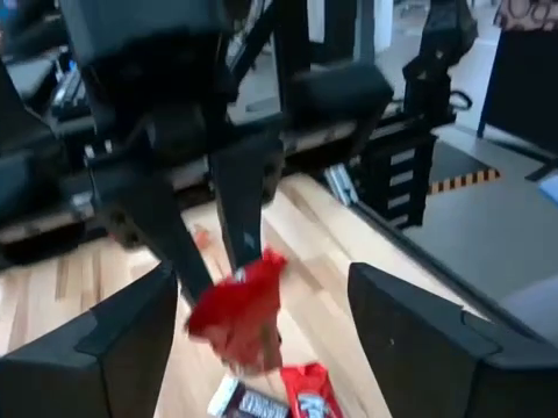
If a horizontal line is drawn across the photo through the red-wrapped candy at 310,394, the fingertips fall above it.
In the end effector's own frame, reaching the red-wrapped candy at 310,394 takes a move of 4.6 centimeters right, 15.5 centimeters down and 10.8 centimeters forward.
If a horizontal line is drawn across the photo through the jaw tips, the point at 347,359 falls below it.
